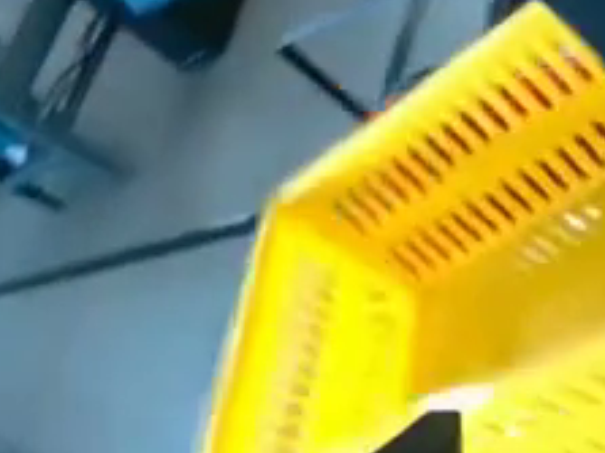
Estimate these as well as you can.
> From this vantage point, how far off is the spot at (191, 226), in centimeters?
~306.4 cm.
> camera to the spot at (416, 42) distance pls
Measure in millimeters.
~2621 mm.
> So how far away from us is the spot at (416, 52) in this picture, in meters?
~2.596 m.
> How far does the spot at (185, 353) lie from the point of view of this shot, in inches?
~104.8 in.
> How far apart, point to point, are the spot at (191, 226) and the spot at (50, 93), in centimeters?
~109.7 cm.
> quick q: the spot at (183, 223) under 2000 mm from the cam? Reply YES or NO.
NO.
